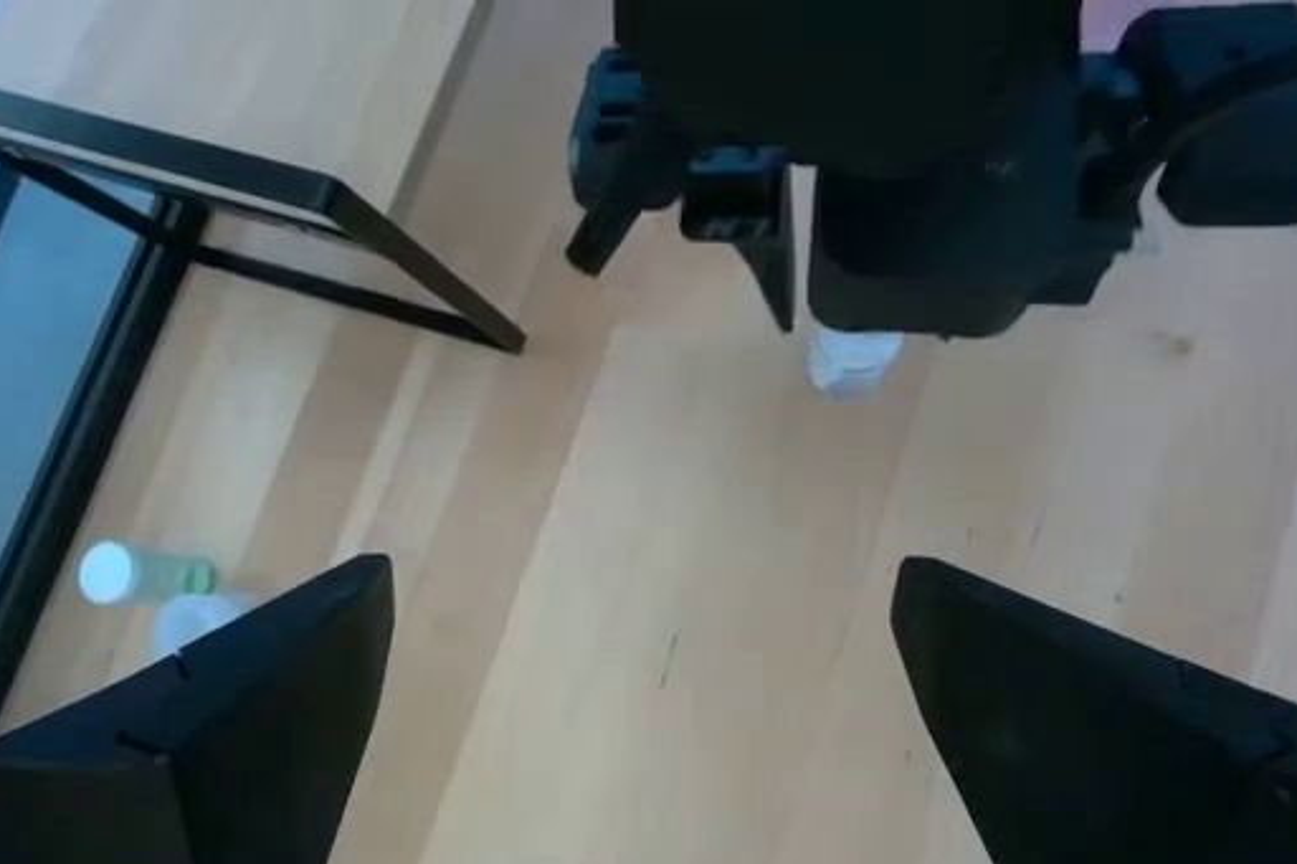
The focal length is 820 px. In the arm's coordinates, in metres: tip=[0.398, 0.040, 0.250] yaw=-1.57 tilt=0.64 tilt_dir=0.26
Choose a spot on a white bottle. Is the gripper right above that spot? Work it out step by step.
White bottle: pixel (854, 363)
Spot straight below the gripper: (706, 665)
Gap right in the image ≈ 0.063 m
Gap up in the image ≈ 0.110 m
Image right, in the arm's axes = (cos(yaw), sin(yaw)) = (cos(-1.57), sin(-1.57)) = (0.001, -1.000)
Image up, in the arm's axes = (-sin(yaw), cos(yaw)) = (1.000, 0.001)
Move = gap right × image right + gap up × image up = 0.063 × (0.001, -1.000) + 0.110 × (1.000, 0.001) = (0.110, -0.063) m
Target = tip + move = (0.398, 0.040) + (0.110, -0.063) = (0.508, -0.023) m
Length of the move = √(0.110² + (-0.063)²) = 0.127 m
Lined up (within 0.02 m)? 0.127 ≥ 0.02, so no
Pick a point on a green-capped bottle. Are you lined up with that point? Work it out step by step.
Green-capped bottle: pixel (148, 576)
Spot straight below the gripper: (706, 665)
Gap right in the image ≈ -0.245 m
Gap up in the image ≈ 0.038 m
Image right, in the arm's axes = (cos(yaw), sin(yaw)) = (cos(-1.57), sin(-1.57)) = (0.001, -1.000)
Image up, in the arm's axes = (-sin(yaw), cos(yaw)) = (1.000, 0.001)
Move = gap right × image right + gap up × image up = -0.245 × (0.001, -1.000) + 0.038 × (1.000, 0.001) = (0.038, 0.245) m
Target = tip + move = (0.398, 0.040) + (0.038, 0.245) = (0.436, 0.285) m
Length of the move = √(0.038² + 0.245²) = 0.248 m
Lined up (within 0.02 m)? 0.248 ≥ 0.02, so no
